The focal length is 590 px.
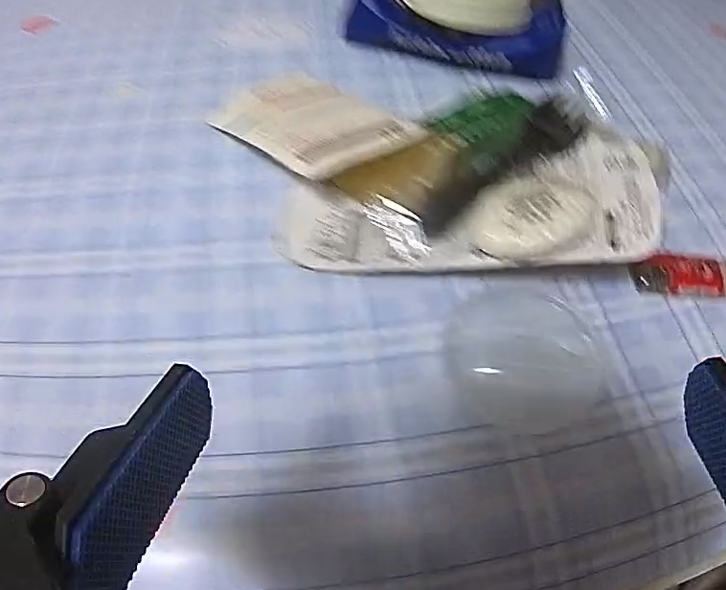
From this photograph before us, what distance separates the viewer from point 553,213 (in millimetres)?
226

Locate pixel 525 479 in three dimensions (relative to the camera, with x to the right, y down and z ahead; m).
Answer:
(0.057, 0.069, 0.204)

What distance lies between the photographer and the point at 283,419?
0.215 m

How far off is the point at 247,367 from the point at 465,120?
157 millimetres

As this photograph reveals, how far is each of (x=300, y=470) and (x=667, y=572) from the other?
14.5 centimetres

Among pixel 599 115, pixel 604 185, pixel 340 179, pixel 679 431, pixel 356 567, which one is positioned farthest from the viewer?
pixel 599 115

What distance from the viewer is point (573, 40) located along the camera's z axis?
40.6cm

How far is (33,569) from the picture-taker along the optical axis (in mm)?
60

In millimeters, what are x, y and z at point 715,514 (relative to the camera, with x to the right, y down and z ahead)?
(137, 96, 196)

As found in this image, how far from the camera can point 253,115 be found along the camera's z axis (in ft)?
0.971

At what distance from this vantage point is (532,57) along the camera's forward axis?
1.123 feet

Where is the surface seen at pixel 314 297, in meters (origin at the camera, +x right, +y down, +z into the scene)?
(-0.020, 0.001, 0.249)

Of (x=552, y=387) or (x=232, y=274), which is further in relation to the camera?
(x=232, y=274)

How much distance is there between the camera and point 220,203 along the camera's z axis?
277mm

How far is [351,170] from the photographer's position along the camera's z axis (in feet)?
0.877

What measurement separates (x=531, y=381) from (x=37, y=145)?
0.947 ft

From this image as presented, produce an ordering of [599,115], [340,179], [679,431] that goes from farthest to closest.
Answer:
[599,115], [340,179], [679,431]

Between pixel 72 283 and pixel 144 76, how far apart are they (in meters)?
0.164

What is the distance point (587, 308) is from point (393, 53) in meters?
0.222

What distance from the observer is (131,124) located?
310mm

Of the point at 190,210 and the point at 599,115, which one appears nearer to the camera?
the point at 190,210

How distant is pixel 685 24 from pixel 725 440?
0.519 m
